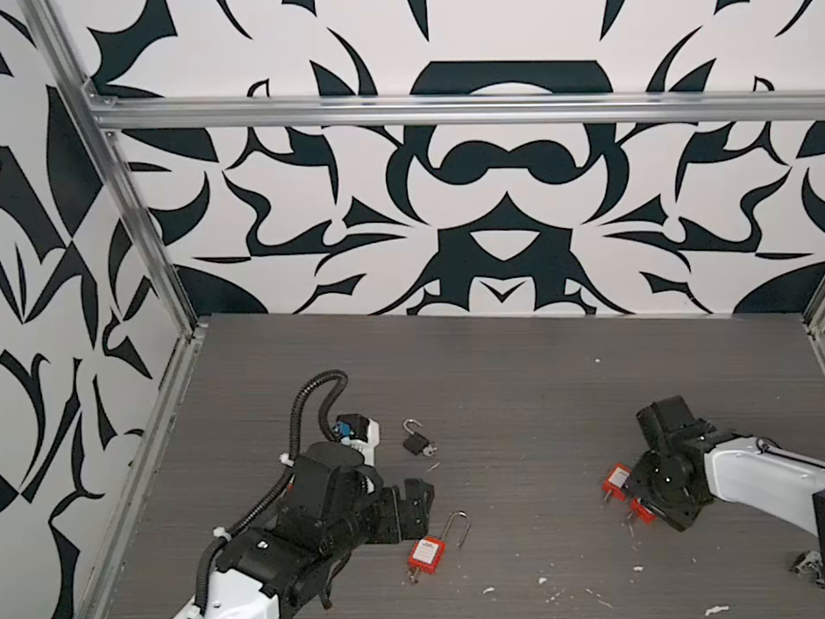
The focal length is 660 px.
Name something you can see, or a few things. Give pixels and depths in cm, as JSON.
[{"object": "small black padlock", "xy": [416, 442], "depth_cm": 106.6}]
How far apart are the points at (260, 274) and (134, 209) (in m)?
0.228
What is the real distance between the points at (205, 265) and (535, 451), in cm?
68.1
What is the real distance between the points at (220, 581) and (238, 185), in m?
0.739
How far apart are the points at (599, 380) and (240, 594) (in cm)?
77.3
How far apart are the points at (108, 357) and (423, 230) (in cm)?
54.6
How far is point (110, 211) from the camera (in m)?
1.062
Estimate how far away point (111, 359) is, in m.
1.059
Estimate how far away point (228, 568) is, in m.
0.567
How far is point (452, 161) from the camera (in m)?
1.050
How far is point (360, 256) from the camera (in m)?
1.189
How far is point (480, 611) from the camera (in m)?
0.893
